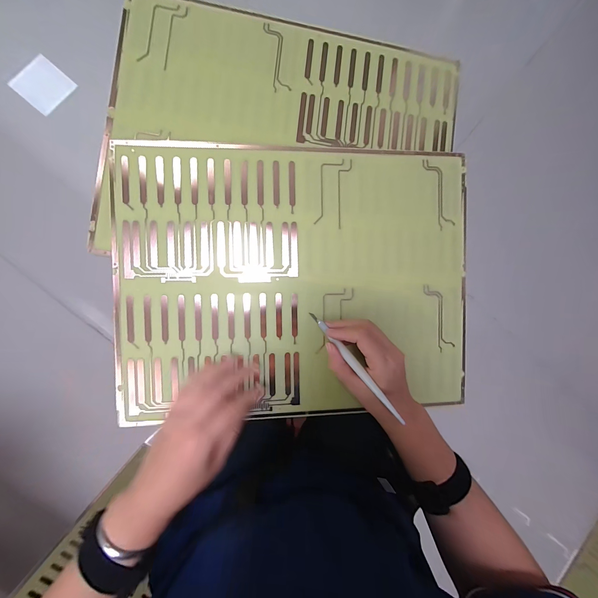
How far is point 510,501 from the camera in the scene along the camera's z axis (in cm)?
118.3

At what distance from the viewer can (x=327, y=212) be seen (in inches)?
12.97

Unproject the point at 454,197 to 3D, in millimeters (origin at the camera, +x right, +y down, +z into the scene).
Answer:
(200, -131, 344)

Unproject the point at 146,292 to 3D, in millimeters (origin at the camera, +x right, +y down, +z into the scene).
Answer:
(-179, -7, 312)

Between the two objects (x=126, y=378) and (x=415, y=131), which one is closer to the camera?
(x=126, y=378)

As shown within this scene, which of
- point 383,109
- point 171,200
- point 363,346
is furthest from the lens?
point 383,109

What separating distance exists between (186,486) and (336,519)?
178mm

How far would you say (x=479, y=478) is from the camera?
1.297m

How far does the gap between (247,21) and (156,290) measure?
35.3 centimetres

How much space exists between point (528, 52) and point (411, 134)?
156.8 cm

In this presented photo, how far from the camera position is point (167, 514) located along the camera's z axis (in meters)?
0.247

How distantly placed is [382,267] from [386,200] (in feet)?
0.282

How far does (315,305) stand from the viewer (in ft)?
1.087

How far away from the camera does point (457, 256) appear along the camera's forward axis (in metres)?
0.350

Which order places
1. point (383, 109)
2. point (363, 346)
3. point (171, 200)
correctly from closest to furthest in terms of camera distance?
point (363, 346) < point (171, 200) < point (383, 109)

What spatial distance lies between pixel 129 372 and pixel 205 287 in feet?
0.433

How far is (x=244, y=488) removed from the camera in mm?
332

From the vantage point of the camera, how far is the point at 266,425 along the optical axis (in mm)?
377

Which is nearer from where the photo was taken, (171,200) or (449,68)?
(171,200)

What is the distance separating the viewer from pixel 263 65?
0.335 meters

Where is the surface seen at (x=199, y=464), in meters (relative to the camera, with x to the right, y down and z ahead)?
(-0.093, 0.155, 0.250)

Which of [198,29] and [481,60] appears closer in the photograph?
[198,29]

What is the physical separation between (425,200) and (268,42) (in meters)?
0.281
